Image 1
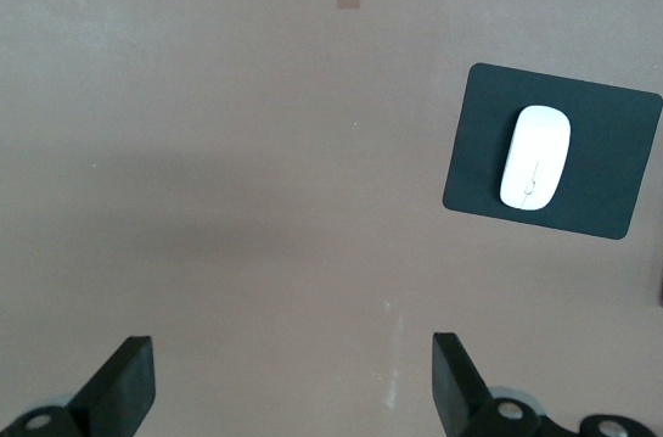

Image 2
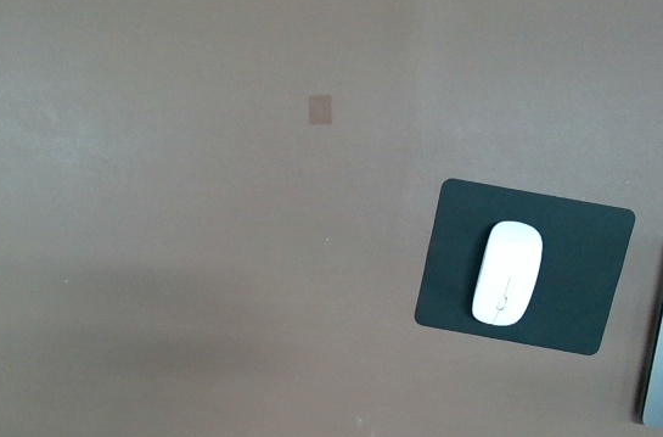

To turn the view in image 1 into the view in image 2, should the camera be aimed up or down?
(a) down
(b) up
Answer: b
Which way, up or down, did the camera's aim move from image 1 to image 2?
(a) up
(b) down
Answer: a
